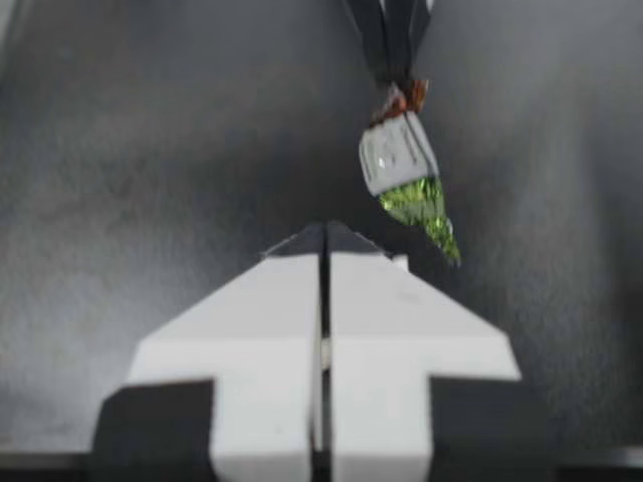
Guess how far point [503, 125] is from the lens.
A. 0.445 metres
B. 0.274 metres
A. 0.445 metres
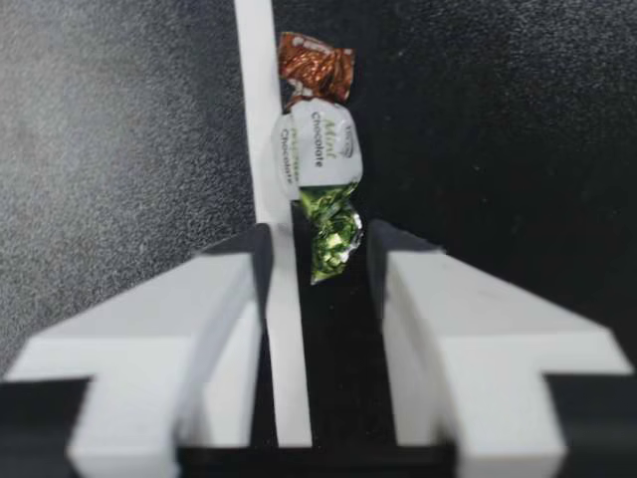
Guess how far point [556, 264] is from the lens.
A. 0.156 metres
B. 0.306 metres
A. 0.156 metres
